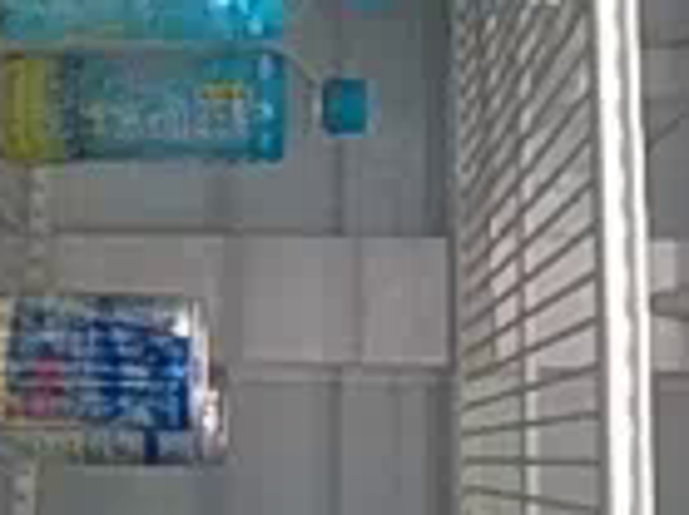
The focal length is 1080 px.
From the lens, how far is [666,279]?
2.366 ft

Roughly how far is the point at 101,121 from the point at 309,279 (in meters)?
0.198

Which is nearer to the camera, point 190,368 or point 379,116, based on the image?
point 190,368

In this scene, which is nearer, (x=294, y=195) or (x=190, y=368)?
(x=190, y=368)

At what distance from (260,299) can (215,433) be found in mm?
193

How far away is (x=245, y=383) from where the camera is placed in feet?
2.339

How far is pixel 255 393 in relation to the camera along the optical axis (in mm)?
712

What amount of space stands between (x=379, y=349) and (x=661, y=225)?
0.646ft

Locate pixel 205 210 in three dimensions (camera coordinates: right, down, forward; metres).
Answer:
(-0.097, -0.032, 0.737)

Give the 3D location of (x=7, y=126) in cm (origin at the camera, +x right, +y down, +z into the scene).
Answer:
(-18.5, -7.3, 57.3)

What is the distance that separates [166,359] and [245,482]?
337 mm

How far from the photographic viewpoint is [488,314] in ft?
2.128

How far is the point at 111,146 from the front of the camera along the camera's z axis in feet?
1.911

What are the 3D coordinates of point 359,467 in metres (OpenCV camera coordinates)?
(0.007, 0.137, 0.706)

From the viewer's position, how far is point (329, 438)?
708 mm

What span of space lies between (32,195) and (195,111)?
0.642 feet

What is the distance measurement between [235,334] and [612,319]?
369 millimetres

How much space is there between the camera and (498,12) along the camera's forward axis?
0.632 metres

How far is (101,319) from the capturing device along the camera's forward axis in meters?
0.384

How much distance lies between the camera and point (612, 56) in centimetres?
39.6
